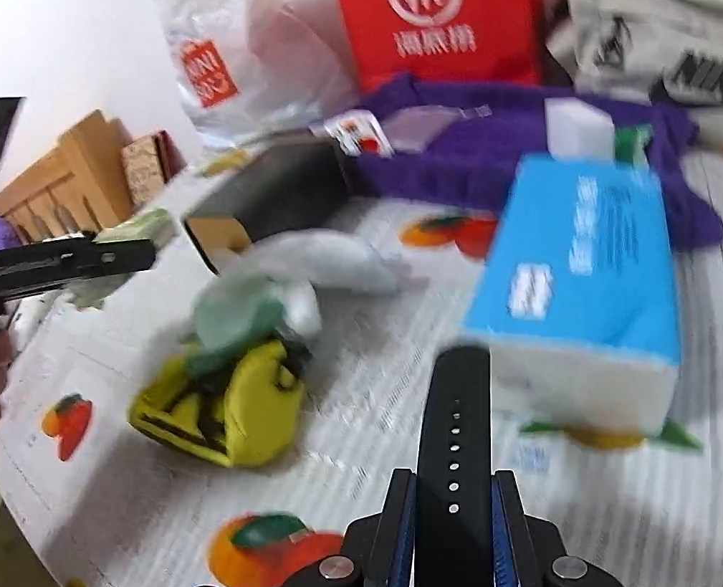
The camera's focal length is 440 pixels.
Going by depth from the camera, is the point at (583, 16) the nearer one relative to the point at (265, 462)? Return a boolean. False
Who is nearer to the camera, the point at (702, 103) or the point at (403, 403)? The point at (403, 403)
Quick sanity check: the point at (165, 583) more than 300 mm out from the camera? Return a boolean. False
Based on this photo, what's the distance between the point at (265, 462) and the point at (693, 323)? Roughly 248 mm
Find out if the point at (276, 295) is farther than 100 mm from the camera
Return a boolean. True
